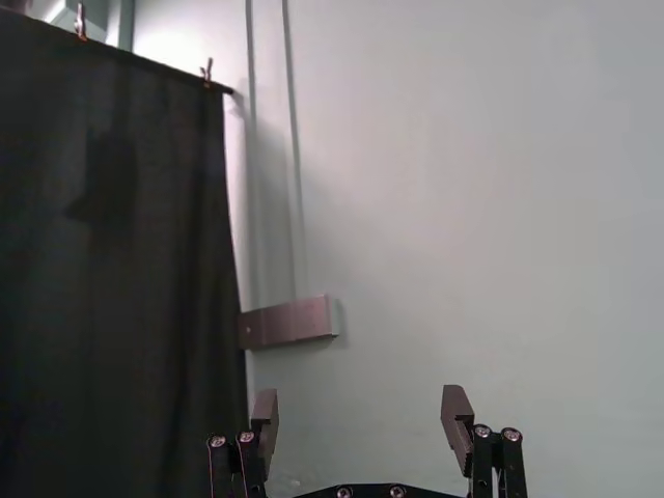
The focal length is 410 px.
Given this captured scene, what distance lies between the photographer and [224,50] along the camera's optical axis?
1.22 metres

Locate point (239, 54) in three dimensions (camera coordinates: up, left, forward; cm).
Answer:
(56.8, 26.7, 118.0)

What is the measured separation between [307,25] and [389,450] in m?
1.02

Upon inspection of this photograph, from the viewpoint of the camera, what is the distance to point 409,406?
754 mm

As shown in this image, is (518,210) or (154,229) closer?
(518,210)

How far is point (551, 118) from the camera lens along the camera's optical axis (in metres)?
0.70

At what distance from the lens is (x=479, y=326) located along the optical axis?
27.99 inches

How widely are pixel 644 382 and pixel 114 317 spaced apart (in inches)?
36.75

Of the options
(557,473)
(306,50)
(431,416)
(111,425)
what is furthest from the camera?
(306,50)

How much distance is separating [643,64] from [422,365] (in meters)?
0.61

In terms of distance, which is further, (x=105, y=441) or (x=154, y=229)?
(x=154, y=229)

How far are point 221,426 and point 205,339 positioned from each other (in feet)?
0.64

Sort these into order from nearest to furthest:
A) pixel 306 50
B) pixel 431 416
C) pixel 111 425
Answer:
pixel 431 416, pixel 111 425, pixel 306 50

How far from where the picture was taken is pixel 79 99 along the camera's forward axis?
898mm

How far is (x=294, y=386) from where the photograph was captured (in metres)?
0.90

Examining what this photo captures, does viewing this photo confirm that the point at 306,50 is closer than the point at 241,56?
Yes

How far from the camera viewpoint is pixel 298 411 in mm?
886

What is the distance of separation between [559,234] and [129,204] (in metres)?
0.87

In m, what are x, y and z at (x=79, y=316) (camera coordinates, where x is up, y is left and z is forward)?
(-0.132, 0.497, 0.799)

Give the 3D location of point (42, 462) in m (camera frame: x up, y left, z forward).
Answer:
(-0.373, 0.508, 0.711)

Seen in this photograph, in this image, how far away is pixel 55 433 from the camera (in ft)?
2.40

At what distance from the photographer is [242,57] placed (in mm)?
1172

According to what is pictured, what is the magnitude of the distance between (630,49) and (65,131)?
1069mm
